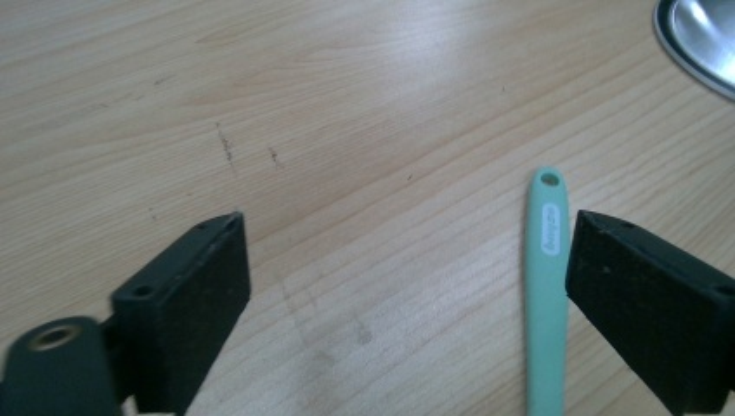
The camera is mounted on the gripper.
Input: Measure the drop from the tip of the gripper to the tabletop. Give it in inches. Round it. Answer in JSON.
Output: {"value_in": 2}
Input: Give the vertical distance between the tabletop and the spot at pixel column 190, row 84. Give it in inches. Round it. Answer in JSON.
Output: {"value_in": 0}
